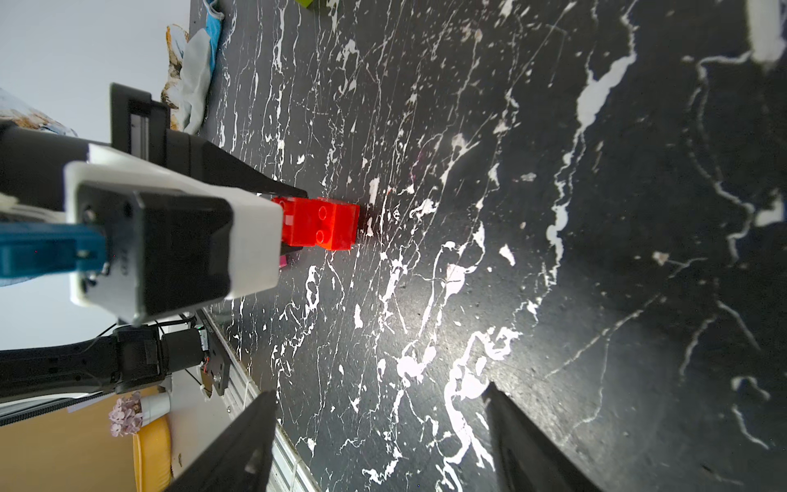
Along the approach direction, how far is the red lego seen at (x=321, y=221) past the fingertips?
Answer: The approach-axis offset between the TCP and the red lego seen at (x=321, y=221) is 0.124 meters.
The gripper needs to line up with the red lego seen at (x=321, y=221); what side-to-side move does that take?
Answer: Taken left-right from the claw, the red lego seen at (x=321, y=221) is located 0.046 meters to the left.
Up or down, and how much, to bring the fingers in line with the red lego seen at (x=321, y=221) in the wrist camera picture?
Answer: In the gripper's frame, the red lego seen at (x=321, y=221) sits relative to its pointing line, up or down, at 0.016 meters up.
